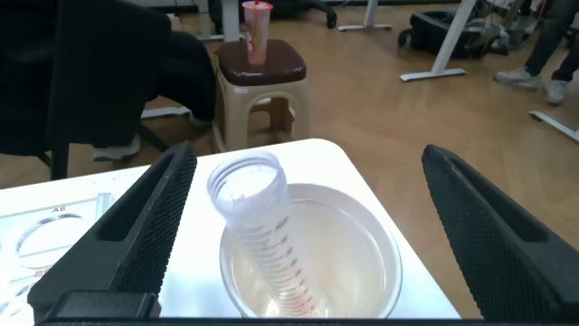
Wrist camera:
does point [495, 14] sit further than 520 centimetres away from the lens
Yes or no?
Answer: No
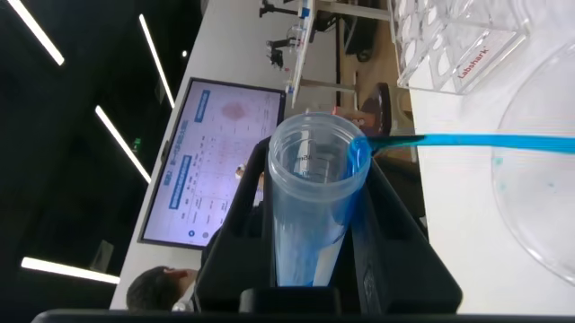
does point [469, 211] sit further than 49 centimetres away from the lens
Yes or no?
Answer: No
